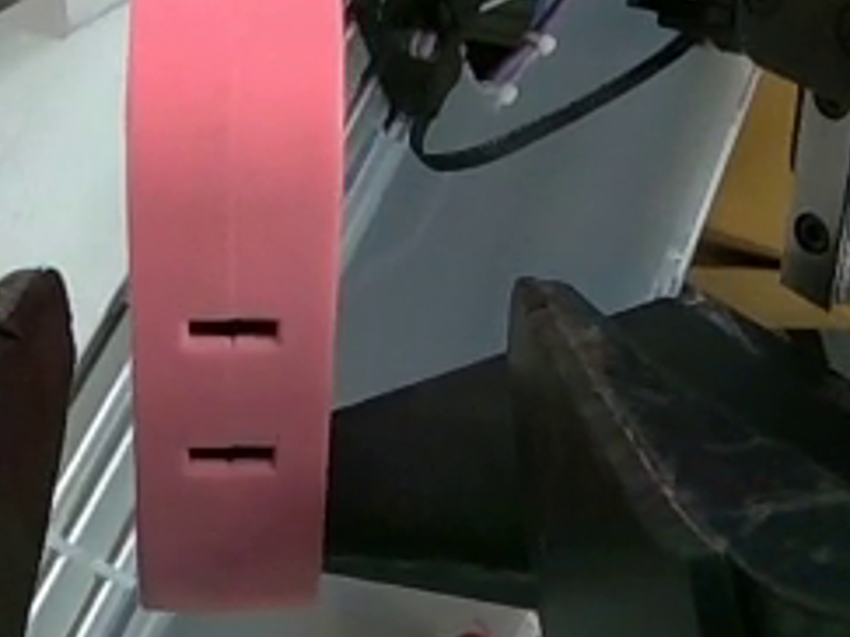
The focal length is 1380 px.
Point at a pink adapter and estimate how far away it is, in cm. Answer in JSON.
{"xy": [239, 15], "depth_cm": 10.7}
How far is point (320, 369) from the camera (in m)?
0.112
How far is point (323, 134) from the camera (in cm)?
10.6
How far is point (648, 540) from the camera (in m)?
0.077
